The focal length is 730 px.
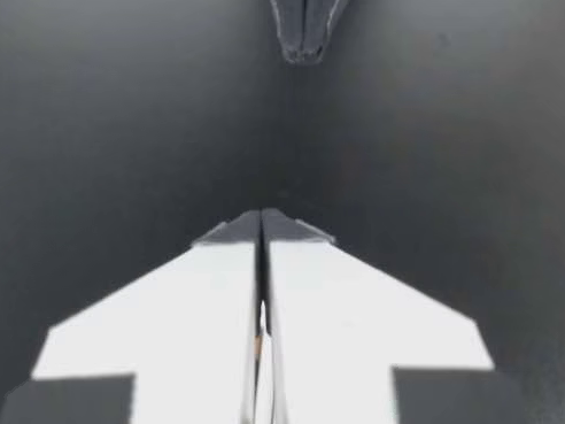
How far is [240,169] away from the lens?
1.335 feet

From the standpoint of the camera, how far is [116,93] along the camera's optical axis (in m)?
0.429

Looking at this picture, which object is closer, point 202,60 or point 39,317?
point 39,317

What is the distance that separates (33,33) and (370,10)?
0.216 metres

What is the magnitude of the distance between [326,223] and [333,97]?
0.089m

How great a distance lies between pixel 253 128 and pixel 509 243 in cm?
15.5

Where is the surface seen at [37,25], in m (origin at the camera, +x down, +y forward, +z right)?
(-0.116, 0.452, -0.153)

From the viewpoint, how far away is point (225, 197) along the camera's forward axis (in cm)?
39.7

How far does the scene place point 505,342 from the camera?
0.364m

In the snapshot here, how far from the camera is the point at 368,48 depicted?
0.463 m

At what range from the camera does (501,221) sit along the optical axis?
0.402m

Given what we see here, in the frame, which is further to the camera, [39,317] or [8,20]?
[8,20]

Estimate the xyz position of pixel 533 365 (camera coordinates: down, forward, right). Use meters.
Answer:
(0.075, 0.359, 0.122)

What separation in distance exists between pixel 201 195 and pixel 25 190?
9.4 cm

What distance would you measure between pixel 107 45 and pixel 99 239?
13.8cm

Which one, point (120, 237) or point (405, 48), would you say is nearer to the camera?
point (120, 237)

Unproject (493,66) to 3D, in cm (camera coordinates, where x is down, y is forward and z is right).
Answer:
(-9.2, 46.3, 13.3)

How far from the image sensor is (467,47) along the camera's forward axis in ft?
1.541

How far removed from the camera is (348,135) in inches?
16.75

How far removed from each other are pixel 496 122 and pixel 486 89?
2.6 centimetres

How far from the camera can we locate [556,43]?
1.567 ft
